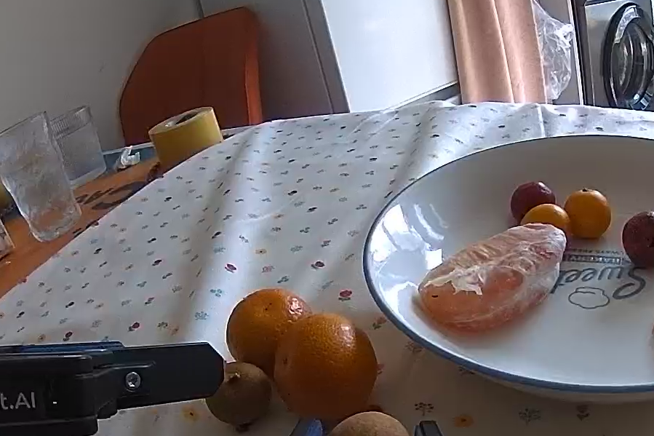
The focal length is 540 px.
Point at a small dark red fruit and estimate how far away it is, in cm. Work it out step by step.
Pixel: (535, 193)
Edge pixels: (510, 208), (549, 187)
Size in pixels = sqrt((549 - 510)^2 + (208 - 187)^2) = 44 px
True size: about 2.4 cm
Distance from the camera = focal length * true size / size in pixels = 540 * 2.4 / 44 = 29.5 cm
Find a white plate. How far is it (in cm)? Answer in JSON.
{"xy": [587, 343], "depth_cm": 21.0}
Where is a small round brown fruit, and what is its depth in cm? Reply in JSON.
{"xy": [647, 236], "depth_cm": 22.9}
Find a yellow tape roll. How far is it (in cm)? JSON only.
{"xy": [195, 130], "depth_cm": 56.2}
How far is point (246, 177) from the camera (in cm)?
45.1
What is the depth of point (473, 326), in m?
0.223
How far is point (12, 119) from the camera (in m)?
1.072
